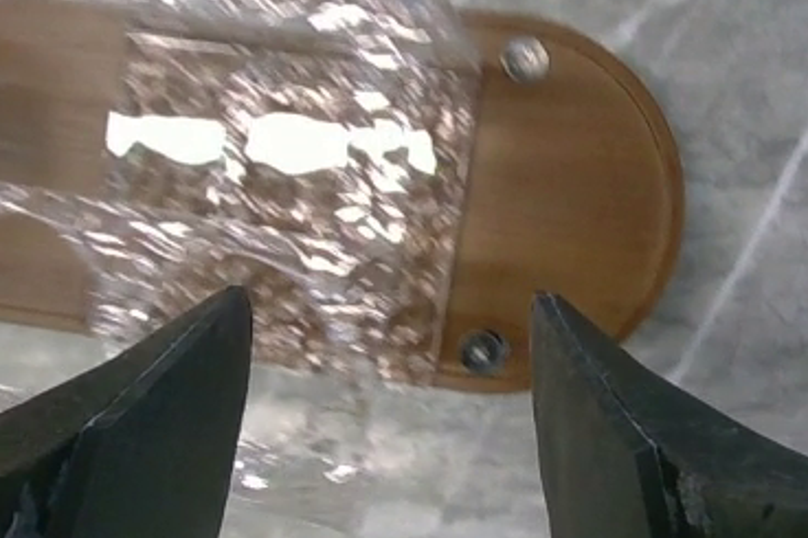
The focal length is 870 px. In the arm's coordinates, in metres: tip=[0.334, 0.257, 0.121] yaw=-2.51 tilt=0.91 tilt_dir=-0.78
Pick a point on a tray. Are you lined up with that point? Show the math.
Tray: at (565, 181)
Where the gripper would land, going straight down: (459, 280)
Error right in the image ≈ 0.027 m
Error up in the image ≈ 0.026 m
Image right, in the arm's axes = (cos(yaw), sin(yaw)) = (cos(-2.51), sin(-2.51)) = (-0.807, -0.590)
Image up, in the arm's axes = (-sin(yaw), cos(yaw)) = (0.590, -0.807)
Move = error right * image right + error up * image up = 0.027 * (-0.807, -0.590) + 0.026 * (0.590, -0.807) = (-0.006, -0.037) m
Target = tip + move = (0.334, 0.257) + (-0.006, -0.037) = (0.328, 0.220) m
Distance to move = sqrt((-0.006)^2 + (-0.037)^2) = 0.037 m
Lined up (within 0.02 m)? 0.037 >= 0.02, so no
